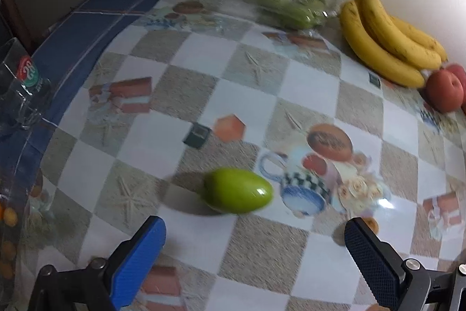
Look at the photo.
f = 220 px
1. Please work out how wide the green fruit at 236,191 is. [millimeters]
About 34 millimeters, judging by the image.
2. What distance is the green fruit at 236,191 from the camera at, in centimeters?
It's 15.5 centimeters away.
